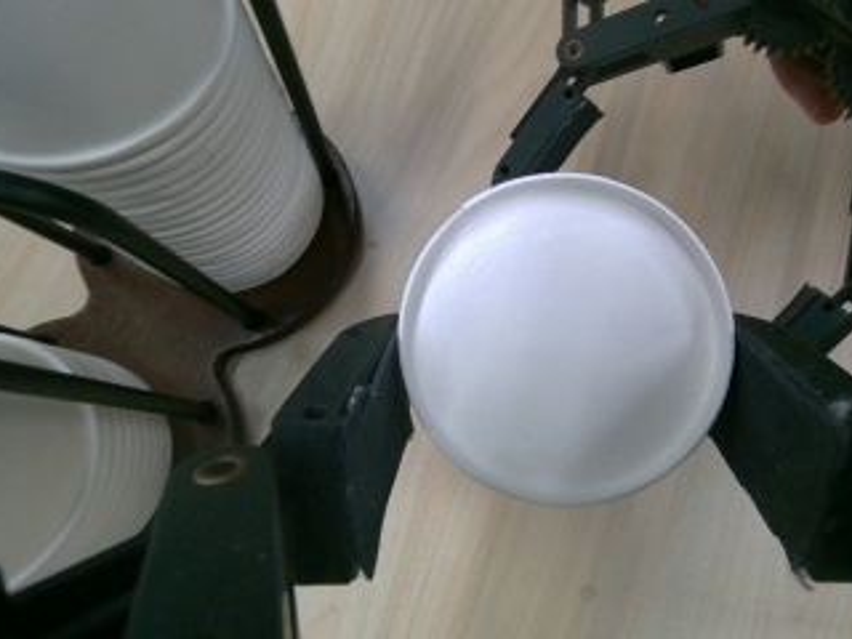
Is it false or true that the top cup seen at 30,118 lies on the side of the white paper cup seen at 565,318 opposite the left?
false
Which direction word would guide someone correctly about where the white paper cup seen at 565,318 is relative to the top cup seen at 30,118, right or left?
right
